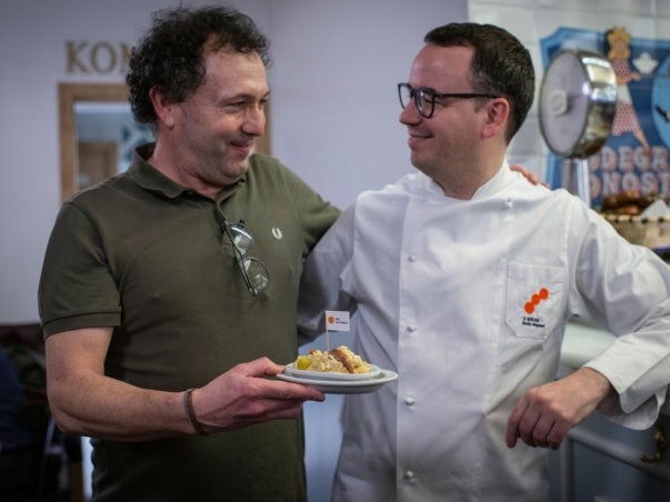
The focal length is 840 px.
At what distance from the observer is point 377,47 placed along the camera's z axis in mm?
4766

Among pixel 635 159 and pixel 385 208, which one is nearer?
pixel 385 208

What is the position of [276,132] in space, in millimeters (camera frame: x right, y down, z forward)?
(-446, -897, 6349)

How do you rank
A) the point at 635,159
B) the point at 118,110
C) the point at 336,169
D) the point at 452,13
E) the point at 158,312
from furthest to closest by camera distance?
the point at 118,110, the point at 336,169, the point at 452,13, the point at 635,159, the point at 158,312

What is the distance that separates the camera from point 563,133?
8.44 ft

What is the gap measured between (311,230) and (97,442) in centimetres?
65

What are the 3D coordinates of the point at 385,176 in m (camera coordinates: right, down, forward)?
(0.29, -0.44, 4.85)

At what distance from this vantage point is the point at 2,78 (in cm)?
605

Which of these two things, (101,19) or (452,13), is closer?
(452,13)

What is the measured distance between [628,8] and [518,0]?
21.3 inches

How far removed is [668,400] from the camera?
5.25ft

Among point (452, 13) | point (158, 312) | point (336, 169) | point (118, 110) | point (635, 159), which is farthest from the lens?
point (118, 110)

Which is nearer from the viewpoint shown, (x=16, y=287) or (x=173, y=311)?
(x=173, y=311)

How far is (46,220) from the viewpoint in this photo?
6.20 meters

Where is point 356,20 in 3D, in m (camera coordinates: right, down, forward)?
(0.12, -1.35, 4.89)

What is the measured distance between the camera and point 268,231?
1.76 metres

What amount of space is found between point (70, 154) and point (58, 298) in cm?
494

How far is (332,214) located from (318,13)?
363 cm

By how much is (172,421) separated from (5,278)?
17.0 ft

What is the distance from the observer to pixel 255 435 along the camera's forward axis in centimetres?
166

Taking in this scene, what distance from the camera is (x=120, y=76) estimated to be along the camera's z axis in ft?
20.3

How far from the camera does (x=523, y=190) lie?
176cm

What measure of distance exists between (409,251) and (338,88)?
3.59 metres
